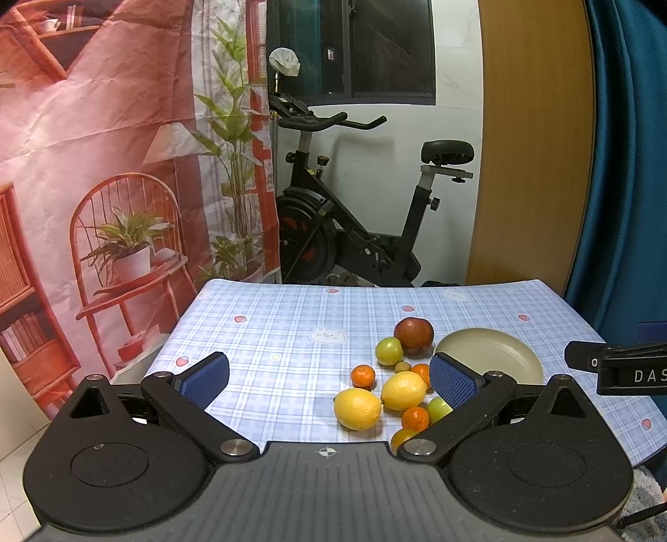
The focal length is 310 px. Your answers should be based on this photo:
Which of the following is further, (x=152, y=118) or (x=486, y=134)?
(x=152, y=118)

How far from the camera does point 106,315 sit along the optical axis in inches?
32.03

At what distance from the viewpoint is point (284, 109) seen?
1.248 meters

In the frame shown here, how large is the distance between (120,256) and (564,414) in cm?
105.8

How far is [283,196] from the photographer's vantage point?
1504mm

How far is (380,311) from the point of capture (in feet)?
2.175

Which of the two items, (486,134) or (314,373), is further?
(486,134)

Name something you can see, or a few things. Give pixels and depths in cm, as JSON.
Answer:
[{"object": "empty beige plate", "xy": [492, 352], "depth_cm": 51.3}]

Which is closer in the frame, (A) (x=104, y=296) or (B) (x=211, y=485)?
(B) (x=211, y=485)

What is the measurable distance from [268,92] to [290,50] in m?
0.618

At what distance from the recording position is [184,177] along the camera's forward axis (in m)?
0.968

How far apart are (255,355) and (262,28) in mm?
1335

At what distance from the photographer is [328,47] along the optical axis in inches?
58.83

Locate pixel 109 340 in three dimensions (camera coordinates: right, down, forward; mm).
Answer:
(-730, 197, 832)

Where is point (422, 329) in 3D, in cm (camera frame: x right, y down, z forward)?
(15.5, 8.3, 51.1)

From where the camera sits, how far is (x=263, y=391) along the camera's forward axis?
0.466 metres

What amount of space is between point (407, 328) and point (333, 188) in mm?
1329

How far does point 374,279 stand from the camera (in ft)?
4.812
